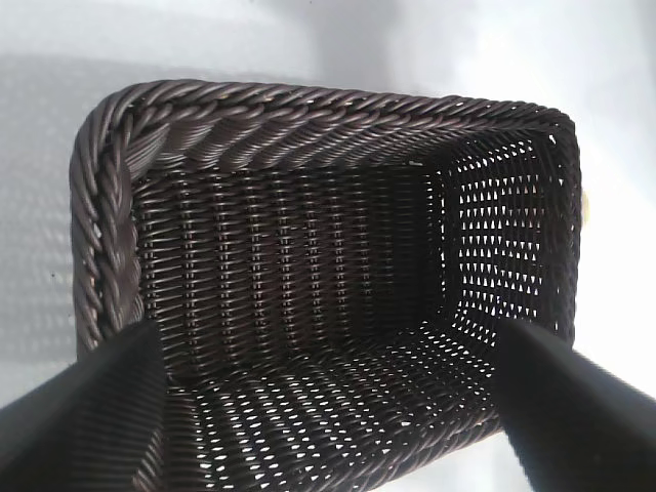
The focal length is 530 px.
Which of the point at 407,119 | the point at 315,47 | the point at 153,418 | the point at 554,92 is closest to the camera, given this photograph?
the point at 153,418

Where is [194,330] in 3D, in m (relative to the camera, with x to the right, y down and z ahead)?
(-0.078, 0.055, 0.296)

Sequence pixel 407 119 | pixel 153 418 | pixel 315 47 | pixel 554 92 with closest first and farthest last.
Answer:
pixel 153 418 < pixel 407 119 < pixel 315 47 < pixel 554 92

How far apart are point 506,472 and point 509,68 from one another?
0.36 m

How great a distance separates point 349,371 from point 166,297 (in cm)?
11.7

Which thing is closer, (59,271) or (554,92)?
(59,271)

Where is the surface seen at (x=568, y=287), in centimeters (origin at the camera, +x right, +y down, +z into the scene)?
(14.1, 3.3, 32.2)

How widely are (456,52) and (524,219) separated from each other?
0.15m

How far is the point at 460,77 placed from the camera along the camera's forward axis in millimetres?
418

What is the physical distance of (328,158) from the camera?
30.5 centimetres

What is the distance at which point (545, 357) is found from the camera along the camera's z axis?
0.338 feet

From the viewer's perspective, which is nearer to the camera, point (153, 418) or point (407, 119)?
point (153, 418)

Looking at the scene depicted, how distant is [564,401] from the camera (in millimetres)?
97

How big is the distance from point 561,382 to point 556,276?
0.24 meters

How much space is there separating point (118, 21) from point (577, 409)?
0.920ft

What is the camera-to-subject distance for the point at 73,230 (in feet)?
0.59

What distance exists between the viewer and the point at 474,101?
26.3cm

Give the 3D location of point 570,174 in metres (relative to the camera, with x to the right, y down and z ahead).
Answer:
(0.137, -0.033, 0.309)

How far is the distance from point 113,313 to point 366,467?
14.1 centimetres

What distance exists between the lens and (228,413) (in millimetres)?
281

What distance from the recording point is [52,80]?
0.868 feet

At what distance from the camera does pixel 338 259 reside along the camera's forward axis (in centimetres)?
34.4

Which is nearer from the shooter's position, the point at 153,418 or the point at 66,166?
the point at 153,418
